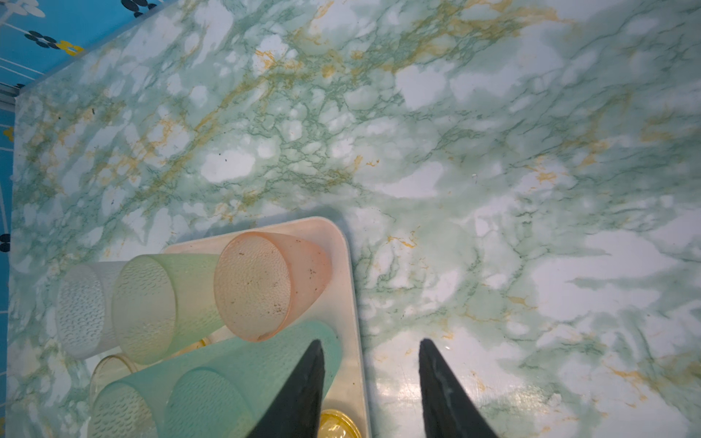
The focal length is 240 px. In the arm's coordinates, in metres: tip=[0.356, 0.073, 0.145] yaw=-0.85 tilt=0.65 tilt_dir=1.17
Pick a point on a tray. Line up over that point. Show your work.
Tray: pixel (334, 309)
Where the gripper would land: (413, 287)
Gap right in the picture ~ -0.076 m
Gap up in the picture ~ -0.023 m
Picture right, in the arm's axes = (cos(yaw), sin(yaw)) = (cos(-0.85), sin(-0.85)) = (0.660, -0.751)
Picture up, in the arm's axes = (-sin(yaw), cos(yaw)) = (0.751, 0.660)
Move = gap right * picture right + gap up * picture up = -0.076 * (0.660, -0.751) + (-0.023) * (0.751, 0.660) = (-0.067, 0.042) m
Target = tip + move = (0.356, 0.073) + (-0.067, 0.042) = (0.289, 0.115) m
Length of the move = sqrt((-0.067)**2 + 0.042**2) = 0.079 m
Lined up to begin with (within 0.02 m)? 0.079 >= 0.02, so no
